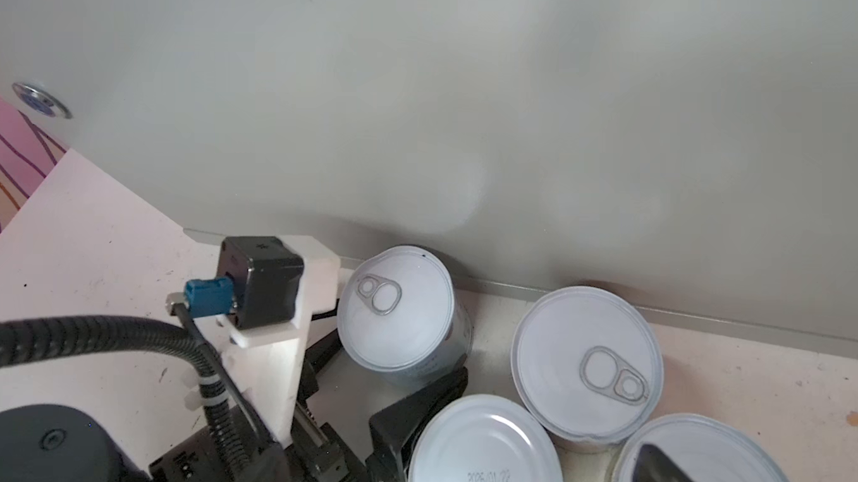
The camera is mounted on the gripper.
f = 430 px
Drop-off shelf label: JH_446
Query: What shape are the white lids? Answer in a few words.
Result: Round, like discs
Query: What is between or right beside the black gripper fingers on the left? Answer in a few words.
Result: A can with a pull tab
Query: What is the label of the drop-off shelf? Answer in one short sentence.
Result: The drop-off shelf label is JH_446.
Query: will need to grip the upright pull-tab can near (397, 309), how wide is it
Result: 7.4 centimeters
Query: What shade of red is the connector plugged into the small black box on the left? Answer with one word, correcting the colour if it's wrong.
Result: Blue
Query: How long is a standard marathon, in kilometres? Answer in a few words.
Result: About 42.2 kilometres
